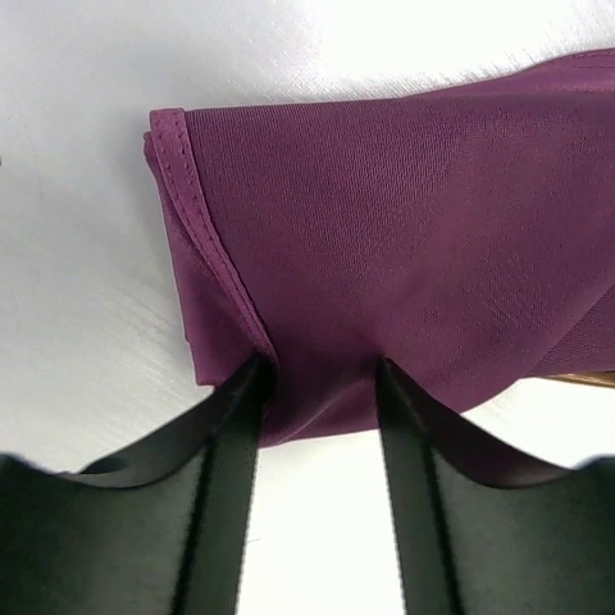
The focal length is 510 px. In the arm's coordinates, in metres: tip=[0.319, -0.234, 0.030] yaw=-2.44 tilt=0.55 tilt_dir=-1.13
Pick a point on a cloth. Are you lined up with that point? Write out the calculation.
Cloth: pixel (491, 233)
Where the gripper would land: (317, 369)
Gap right in the picture ~ 0.050 m
Gap up in the picture ~ 0.040 m
Picture right, in the arm's axes = (cos(yaw), sin(yaw)) = (cos(-2.44), sin(-2.44)) = (-0.764, -0.645)
Picture up, in the arm's axes = (-sin(yaw), cos(yaw)) = (0.645, -0.764)
Move = gap right * picture right + gap up * picture up = 0.050 * (-0.764, -0.645) + 0.040 * (0.645, -0.764) = (-0.012, -0.063) m
Target = tip + move = (0.319, -0.234) + (-0.012, -0.063) = (0.307, -0.297) m
Distance to move = sqrt((-0.012)**2 + (-0.063)**2) = 0.064 m
Lined up (within 0.02 m)? 0.064 >= 0.02, so no
